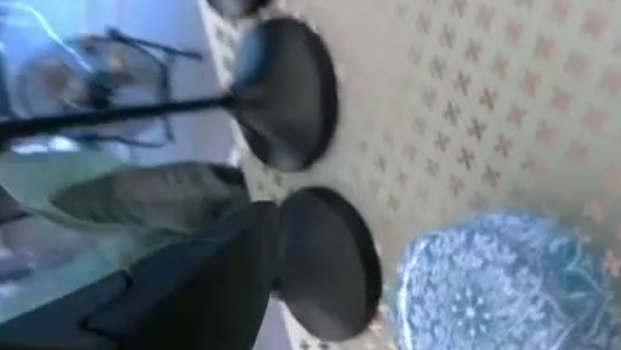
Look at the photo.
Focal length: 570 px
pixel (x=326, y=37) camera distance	23.0 cm
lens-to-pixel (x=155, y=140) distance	282.8 cm
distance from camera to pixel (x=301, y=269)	23.8 cm
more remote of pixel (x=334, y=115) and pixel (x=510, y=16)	Pixel (x=334, y=115)
